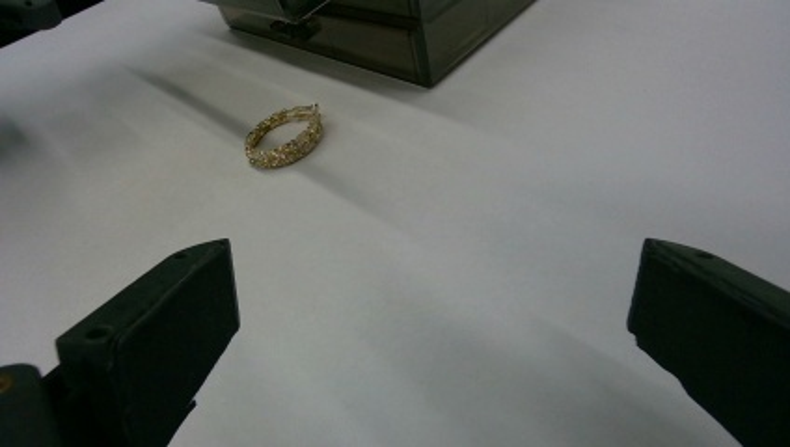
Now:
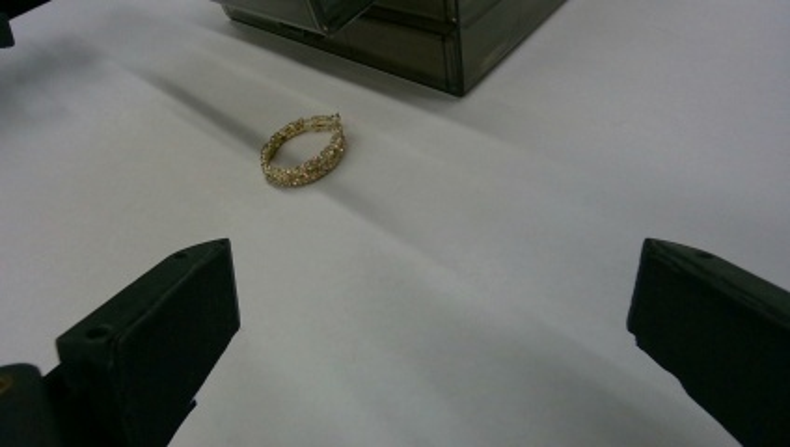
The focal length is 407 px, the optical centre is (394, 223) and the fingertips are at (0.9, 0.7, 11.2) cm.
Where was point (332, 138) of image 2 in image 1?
[309, 124]
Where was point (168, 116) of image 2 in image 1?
[167, 112]
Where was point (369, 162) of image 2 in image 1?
[345, 147]
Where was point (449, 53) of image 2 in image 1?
[416, 46]
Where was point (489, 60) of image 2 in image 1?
[456, 54]
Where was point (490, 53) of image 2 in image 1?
[457, 47]
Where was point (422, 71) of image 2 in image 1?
[395, 66]
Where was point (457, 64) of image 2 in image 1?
[423, 57]
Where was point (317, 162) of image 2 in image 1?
[294, 145]
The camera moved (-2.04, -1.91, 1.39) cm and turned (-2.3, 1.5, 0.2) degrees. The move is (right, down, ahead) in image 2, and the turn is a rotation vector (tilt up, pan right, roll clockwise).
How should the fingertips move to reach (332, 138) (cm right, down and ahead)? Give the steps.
Same point in image 1: (309, 124)
Lens distortion: small
With the camera's turn undone = (309, 124) rotated by (2.3, -1.5, -0.2) degrees = (296, 106)
Shift in x = 296 - 332 = -36 px
Pixels from centre = 296 - 394 = -98 px
Depth = (focal length × move right - pixels from centre × move ahead) / shift = (407 × (-2.04) - (-98) × 1.39) / (-36) = (-830.28 - (-136.22)) / (-36) = -694.06 / (-36) = 19.3 cm
Right of the camera = (x - centre x) × depth / focal length = (332 - 394) × 19.3 / 407 = -2.9 cm
Down from the camera = (y - centre y) × depth / focal length = (138 - 223) × 19.3 / 407 = -4.0 cm
Offset = (right, down, depth) - fingertips = (-2.9, -4.0, 19.3) - (0.9, 0.7, 11.2) = (-3.8, -4.7, 8.1) cm
Would the fingertips close on that exact spot? no
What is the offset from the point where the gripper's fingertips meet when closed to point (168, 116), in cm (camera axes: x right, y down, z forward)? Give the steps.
Same point in image 1: (167, 112)
Lens distortion: small
With the camera's turn undone = (167, 112) rotated by (2.3, -1.5, -0.2) degrees = (150, 93)
Shift in y = 93 - 116 = -23 px
Pixels from centre = 93 - 223 = -130 px
Depth = (focal length × move down - pixels from centre × move ahead) / shift = (407 × (-1.91) - (-130) × 1.39) / (-23) = (-777.37 - (-180.7)) / (-23) = -596.67 / (-23) = 25.9 cm
Right of the camera = (x - centre x) × depth / focal length = (168 - 394) × 25.9 / 407 = -14.4 cm
Down from the camera = (y - centre y) × depth / focal length = (116 - 223) × 25.9 / 407 = -6.8 cm
Offset = (right, down, depth) - fingertips = (-14.4, -6.8, 25.9) - (0.9, 0.7, 11.2) = (-15.3, -7.5, 14.7) cm
Would the fingertips close on that exact spot? no
